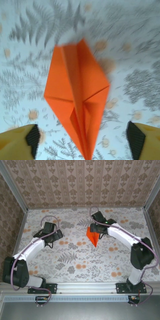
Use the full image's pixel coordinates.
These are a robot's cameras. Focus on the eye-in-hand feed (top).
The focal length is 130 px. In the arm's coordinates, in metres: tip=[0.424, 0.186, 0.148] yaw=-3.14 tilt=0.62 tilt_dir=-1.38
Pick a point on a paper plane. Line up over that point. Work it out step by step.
Paper plane: at (78, 96)
Going straight down, the gripper lands at: (92, 113)
Error right in the picture ≈ -0.021 m
Error up in the picture ≈ 0.028 m
Picture right, in the arm's axes = (cos(yaw), sin(yaw)) = (cos(-3.14), sin(-3.14)) = (-1.000, -0.002)
Picture up, in the arm's axes = (-sin(yaw), cos(yaw)) = (0.002, -1.000)
Move = error right × picture right + error up × picture up = -0.021 × (-1.000, -0.002) + 0.028 × (0.002, -1.000) = (0.021, -0.028) m
New position = tip + move = (0.424, 0.186) + (0.021, -0.028) = (0.445, 0.158) m
Length of the move = √(0.021² + (-0.028)²) = 0.035 m
Lined up before the move (within 0.02 m)? 0.035 ≥ 0.02, so no
